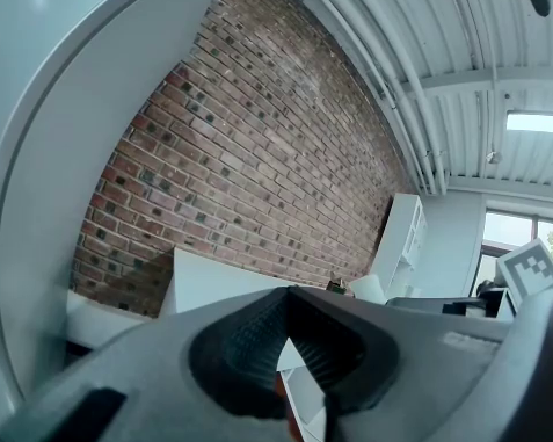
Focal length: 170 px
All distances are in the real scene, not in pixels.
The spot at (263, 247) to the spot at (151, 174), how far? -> Around 66.2cm.
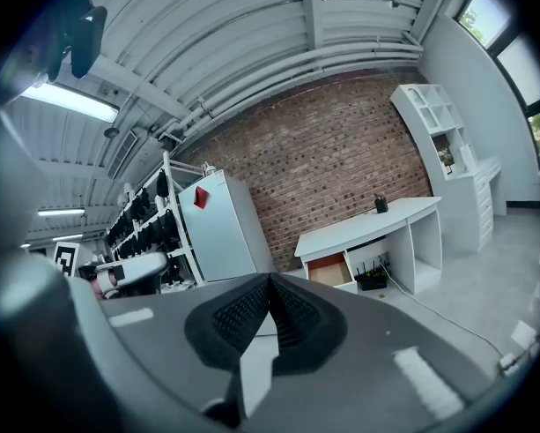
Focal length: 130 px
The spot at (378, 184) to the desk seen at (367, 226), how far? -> Around 70.4cm.
